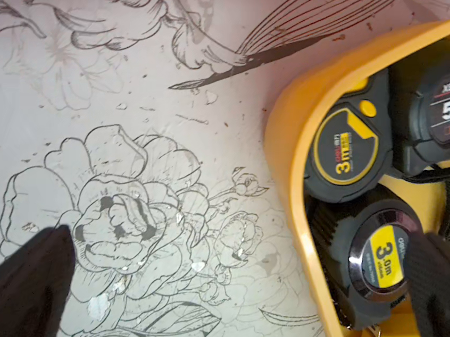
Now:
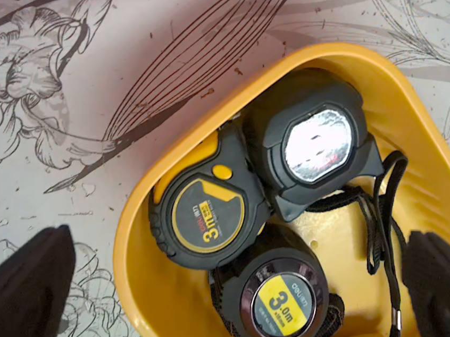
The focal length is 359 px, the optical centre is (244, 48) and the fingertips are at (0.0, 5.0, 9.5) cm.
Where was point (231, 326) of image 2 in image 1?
[334, 265]
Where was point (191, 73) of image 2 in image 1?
[330, 14]
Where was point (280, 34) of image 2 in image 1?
[411, 4]
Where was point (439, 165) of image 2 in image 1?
out of view
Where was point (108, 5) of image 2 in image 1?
out of view
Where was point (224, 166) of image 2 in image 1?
[371, 103]
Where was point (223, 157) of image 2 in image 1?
[371, 94]
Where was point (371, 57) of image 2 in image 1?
out of view
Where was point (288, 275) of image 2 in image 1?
[399, 228]
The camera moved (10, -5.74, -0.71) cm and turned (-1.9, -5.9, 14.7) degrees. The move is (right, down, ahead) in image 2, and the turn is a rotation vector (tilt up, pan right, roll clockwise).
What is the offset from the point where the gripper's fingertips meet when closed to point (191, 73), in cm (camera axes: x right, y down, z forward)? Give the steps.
In image 1: (330, 14)
Lens distortion: small
Corrected for the turn = (330, 14) rotated by (1.9, 5.9, -14.7) degrees = (357, -25)
Parallax in x = 357 - 191 = 166 px
Pixels from centre = 357 - 244 = 113 px
Depth = (focal length * move right - pixels from centre * move ahead) / parallax = (359 * 10 - 113 * (-0.71)) / 166 = (3590 - (-80.23)) / 166 = 3670.23 / 166 = 22.1 cm
Right of the camera = (x - centre x) * depth / focal length = (191 - 244) * 22.1 / 359 = -3.3 cm
Down from the camera = (y - centre y) * depth / focal length = (73 - 48) * 22.1 / 359 = 1.5 cm
From the fingertips = (right, down, depth) - fingertips = (-3.3, 1.5, 22.1) - (0.0, 5.0, 9.5) = (-3.3, -3.5, 12.6) cm
Would the fingertips close on that exact spot? no
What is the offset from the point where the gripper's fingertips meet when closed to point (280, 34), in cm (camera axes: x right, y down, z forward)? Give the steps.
In image 1: (411, 4)
Lens distortion: small
Corrected for the turn = (411, 4) rotated by (1.9, 5.9, -14.7) degrees = (440, -59)
Parallax in x = 440 - 280 = 160 px
Pixels from centre = 440 - 244 = 196 px
Depth = (focal length * move right - pixels from centre * move ahead) / parallax = (359 * 10 - 196 * (-0.71)) / 160 = (3590 - (-139.16)) / 160 = 3729.16 / 160 = 23.3 cm
Right of the camera = (x - centre x) * depth / focal length = (280 - 244) * 23.3 / 359 = 2.3 cm
Down from the camera = (y - centre y) * depth / focal length = (34 - 48) * 23.3 / 359 = -0.9 cm
From the fingertips = (right, down, depth) - fingertips = (2.3, -0.9, 23.3) - (0.0, 5.0, 9.5) = (2.3, -5.9, 13.8) cm
Would the fingertips close on that exact spot? no
